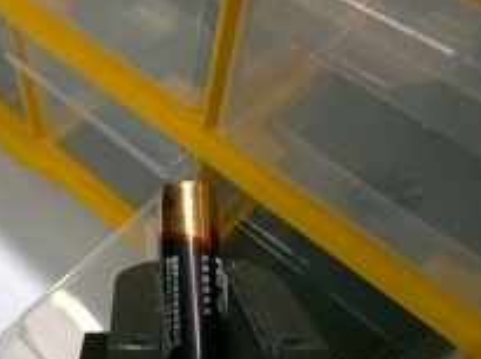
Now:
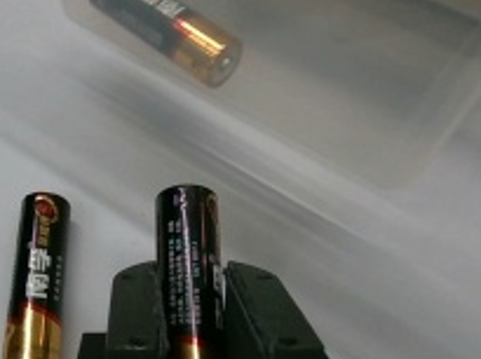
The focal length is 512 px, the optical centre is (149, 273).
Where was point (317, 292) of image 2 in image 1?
out of view
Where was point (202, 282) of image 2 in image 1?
on the gripper
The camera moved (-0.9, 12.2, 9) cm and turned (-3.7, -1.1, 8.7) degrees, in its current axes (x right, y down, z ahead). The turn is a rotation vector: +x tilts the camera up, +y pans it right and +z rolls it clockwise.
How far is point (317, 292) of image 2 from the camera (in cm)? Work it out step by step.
Match in image 1: out of view, so can't triangulate
Depth ≈ 13.8 cm
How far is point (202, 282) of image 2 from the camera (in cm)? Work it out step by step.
Match in image 1: it moves with the camera, so can't triangulate
Depth ≈ 10.2 cm
